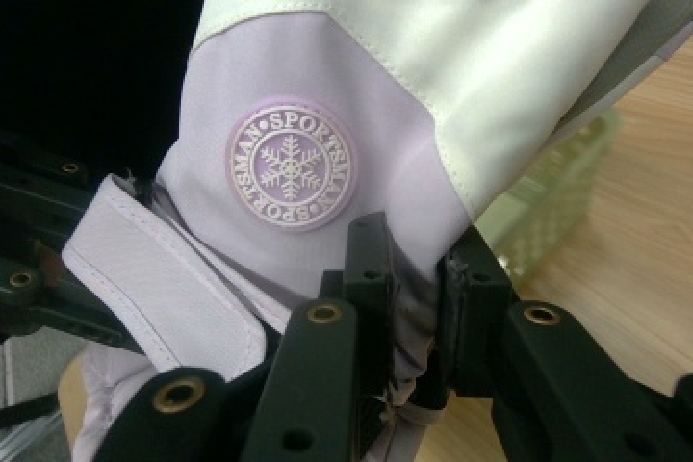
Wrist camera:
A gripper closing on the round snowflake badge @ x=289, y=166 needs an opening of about 0.027 meters.
